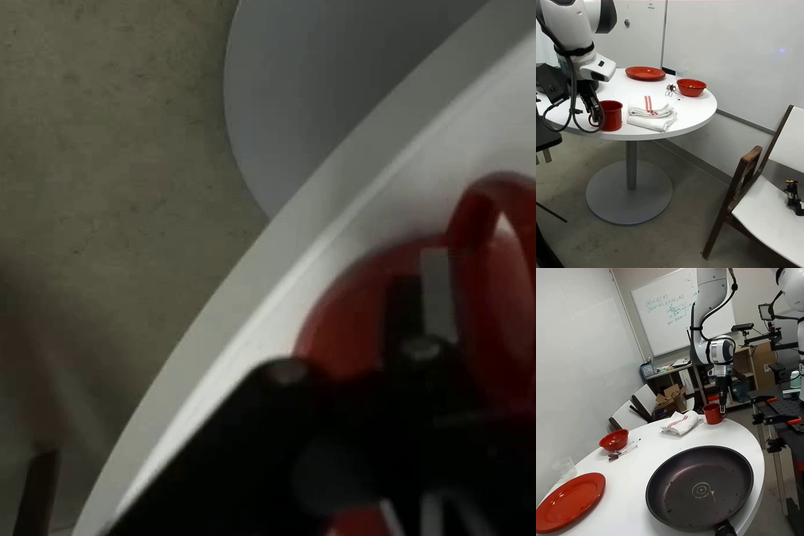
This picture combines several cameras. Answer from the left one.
pixel (361, 526) depth: 16.0 cm
direct distance pixel (197, 31)–pixel (40, 100): 18.2 cm
pixel (40, 100) depth value: 96.1 cm
pixel (361, 526) to pixel (156, 289) dist: 97.7 cm
range delta pixel (197, 31) minus pixel (227, 319): 72.2 cm
pixel (324, 128) depth estimate: 97.6 cm
